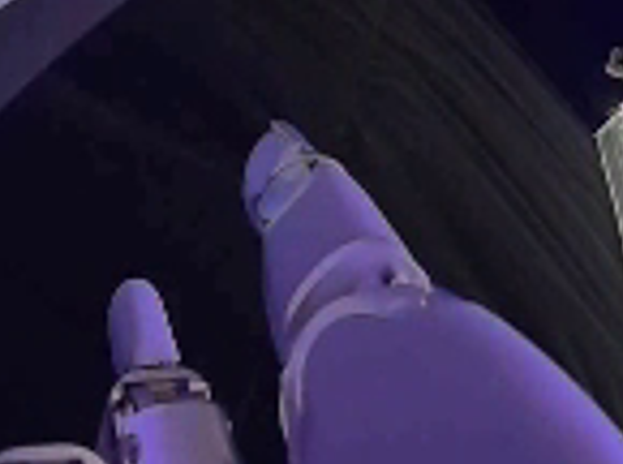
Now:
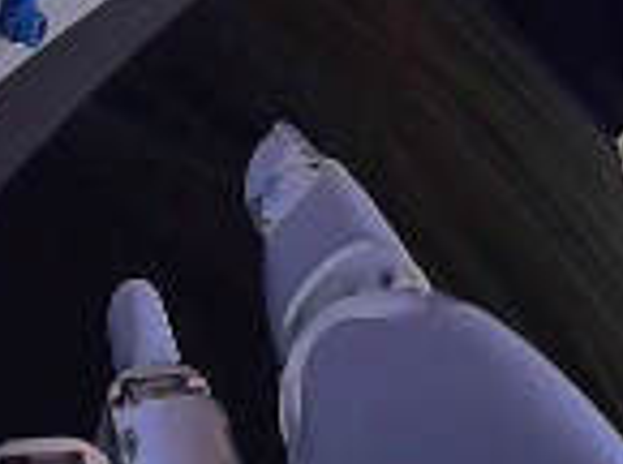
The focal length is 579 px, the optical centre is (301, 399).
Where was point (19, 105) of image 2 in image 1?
out of view
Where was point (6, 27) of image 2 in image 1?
out of view
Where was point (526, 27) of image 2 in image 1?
[506, 18]
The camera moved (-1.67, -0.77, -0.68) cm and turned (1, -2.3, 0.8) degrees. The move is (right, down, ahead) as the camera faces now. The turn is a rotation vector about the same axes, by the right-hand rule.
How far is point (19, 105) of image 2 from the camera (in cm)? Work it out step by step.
In image 1: out of view, so can't triangulate
Estimated depth ≈ 32.7 cm
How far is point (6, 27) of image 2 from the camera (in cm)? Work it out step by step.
In image 1: out of view, so can't triangulate
Estimated depth ≈ 23.7 cm
